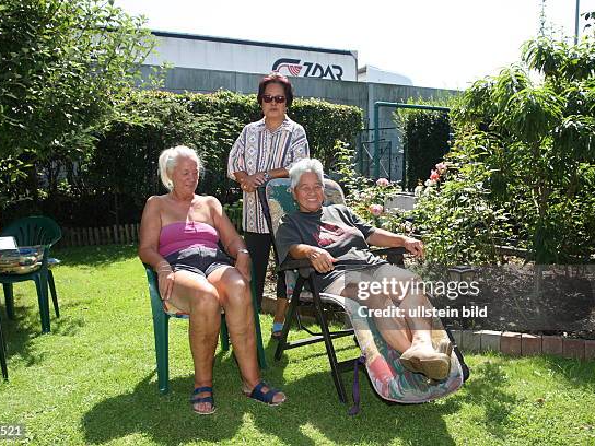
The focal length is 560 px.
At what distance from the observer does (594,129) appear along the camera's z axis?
3.51 m

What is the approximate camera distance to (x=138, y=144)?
8.40 meters

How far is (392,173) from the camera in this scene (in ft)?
47.5

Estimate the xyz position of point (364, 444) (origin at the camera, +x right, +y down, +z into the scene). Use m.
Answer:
(0.30, 1.00, 2.51)

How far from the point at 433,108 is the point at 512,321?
611 cm

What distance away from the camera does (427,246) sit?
427 centimetres

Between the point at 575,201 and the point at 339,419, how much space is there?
7.76ft

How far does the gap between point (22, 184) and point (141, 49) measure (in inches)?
157

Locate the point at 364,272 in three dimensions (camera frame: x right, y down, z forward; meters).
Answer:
(0.38, 0.28, 3.14)

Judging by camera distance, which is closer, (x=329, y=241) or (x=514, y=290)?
(x=329, y=241)

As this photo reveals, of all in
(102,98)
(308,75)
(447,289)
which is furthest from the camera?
(308,75)

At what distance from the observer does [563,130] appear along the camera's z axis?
11.1 ft

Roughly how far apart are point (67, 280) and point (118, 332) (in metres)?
2.12

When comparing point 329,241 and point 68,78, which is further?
point 68,78

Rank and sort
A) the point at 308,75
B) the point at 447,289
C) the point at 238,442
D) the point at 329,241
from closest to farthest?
the point at 238,442 < the point at 329,241 < the point at 447,289 < the point at 308,75

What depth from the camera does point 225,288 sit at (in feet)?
9.76

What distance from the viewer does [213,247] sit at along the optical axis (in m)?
3.36

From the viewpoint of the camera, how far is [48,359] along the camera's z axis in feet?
11.8

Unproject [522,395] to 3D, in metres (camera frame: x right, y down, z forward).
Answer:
(1.17, 0.90, 2.93)

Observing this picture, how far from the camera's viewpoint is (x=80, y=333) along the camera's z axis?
13.5ft

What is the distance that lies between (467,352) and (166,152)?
2.28 metres

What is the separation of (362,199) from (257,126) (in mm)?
1887
